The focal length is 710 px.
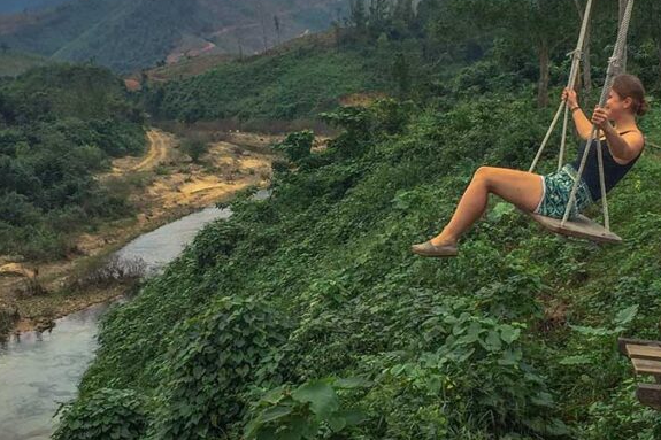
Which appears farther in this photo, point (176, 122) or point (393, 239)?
point (176, 122)

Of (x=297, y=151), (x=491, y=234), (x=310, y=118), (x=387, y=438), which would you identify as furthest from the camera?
(x=310, y=118)

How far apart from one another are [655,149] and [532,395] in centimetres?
879

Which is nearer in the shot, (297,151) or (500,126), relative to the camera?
(500,126)

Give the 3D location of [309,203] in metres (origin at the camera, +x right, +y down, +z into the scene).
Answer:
(-0.52, -0.43, 18.40)

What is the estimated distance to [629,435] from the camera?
497 cm

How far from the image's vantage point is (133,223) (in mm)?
33203

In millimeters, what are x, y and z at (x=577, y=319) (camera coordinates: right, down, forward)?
(2440, 983, 6892)

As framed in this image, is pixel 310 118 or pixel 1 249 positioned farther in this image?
pixel 310 118

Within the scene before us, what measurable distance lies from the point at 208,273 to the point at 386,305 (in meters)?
9.09

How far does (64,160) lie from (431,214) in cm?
2834

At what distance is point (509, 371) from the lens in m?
5.54

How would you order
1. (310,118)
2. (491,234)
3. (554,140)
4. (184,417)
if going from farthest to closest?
(310,118), (554,140), (491,234), (184,417)

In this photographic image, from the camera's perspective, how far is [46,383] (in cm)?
1676

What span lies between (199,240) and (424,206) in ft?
26.3

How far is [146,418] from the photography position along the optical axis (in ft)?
29.6

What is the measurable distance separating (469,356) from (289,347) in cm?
266

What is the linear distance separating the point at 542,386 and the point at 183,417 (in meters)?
3.73

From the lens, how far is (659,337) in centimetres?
582

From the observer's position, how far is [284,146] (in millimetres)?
21049

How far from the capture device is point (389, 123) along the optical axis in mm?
20512

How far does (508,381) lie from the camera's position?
17.8 feet

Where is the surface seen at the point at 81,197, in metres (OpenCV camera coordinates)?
(-11.45, -1.09, 33.11)
